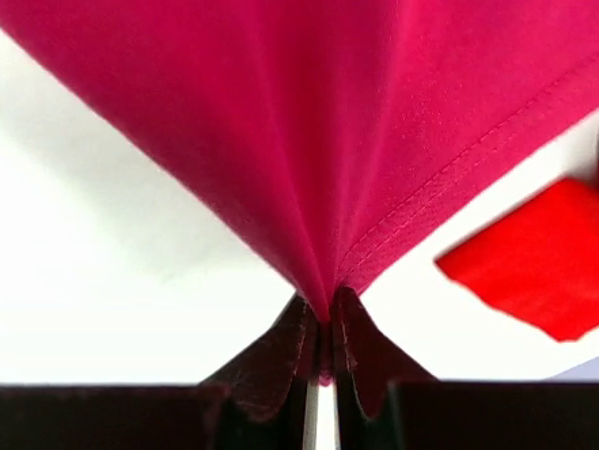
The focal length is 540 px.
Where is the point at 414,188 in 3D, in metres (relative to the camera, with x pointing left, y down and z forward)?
(-0.034, -0.011, 0.157)

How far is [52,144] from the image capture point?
12.8cm

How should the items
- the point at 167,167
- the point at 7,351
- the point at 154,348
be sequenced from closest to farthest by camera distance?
the point at 167,167, the point at 7,351, the point at 154,348

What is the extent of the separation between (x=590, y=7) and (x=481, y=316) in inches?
6.74

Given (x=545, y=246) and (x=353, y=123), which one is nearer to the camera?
(x=353, y=123)

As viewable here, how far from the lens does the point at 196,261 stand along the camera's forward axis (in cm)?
17.6

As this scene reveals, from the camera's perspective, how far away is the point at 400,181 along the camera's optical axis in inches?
6.01

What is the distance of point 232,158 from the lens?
135mm

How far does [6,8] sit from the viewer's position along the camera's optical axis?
4.03 inches

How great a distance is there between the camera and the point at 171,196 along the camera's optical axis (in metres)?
0.151

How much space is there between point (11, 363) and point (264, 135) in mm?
134

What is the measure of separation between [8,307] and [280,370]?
0.122 meters

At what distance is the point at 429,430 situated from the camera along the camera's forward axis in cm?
3.1

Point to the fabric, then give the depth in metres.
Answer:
[342,60], 0.124 metres

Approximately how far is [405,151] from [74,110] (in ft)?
0.281

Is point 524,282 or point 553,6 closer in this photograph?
point 553,6

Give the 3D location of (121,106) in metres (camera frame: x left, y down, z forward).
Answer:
(0.040, -0.027, 0.123)

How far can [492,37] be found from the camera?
0.136 meters
